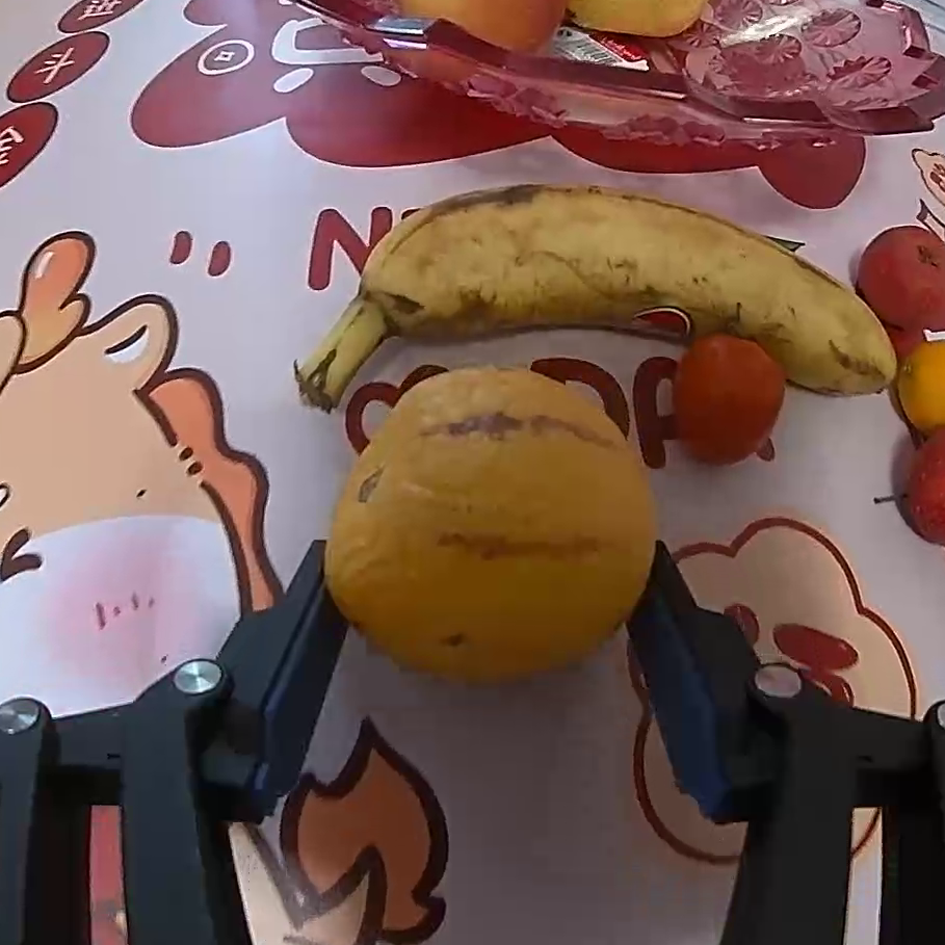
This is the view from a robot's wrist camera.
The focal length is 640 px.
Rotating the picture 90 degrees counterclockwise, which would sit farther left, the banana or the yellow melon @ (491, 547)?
The banana.

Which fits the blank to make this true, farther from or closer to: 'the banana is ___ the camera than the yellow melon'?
Farther from.

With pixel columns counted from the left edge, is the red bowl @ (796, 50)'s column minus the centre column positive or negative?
Positive.

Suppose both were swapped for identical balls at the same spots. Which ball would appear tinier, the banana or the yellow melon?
The banana.

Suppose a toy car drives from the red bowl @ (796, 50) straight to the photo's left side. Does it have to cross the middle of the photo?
Yes.

